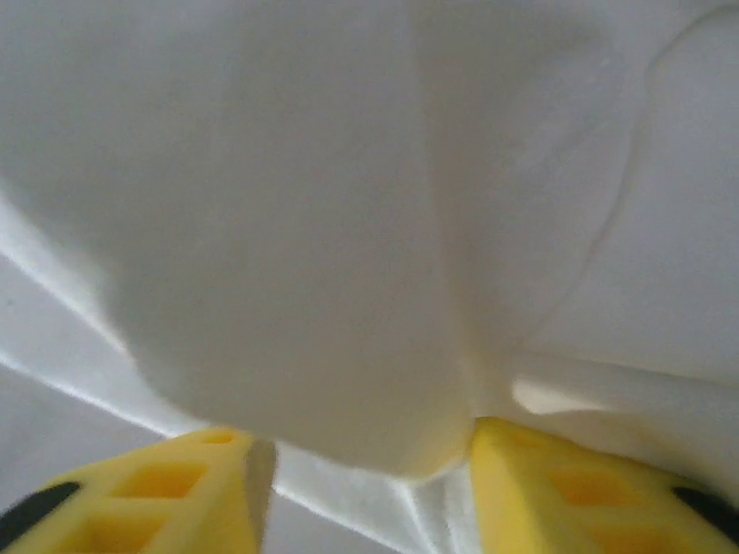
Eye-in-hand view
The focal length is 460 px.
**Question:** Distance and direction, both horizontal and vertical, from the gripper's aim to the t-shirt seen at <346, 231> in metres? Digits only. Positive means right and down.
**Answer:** -0.006, -0.039

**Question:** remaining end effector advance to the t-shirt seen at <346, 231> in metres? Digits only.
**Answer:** 0.019

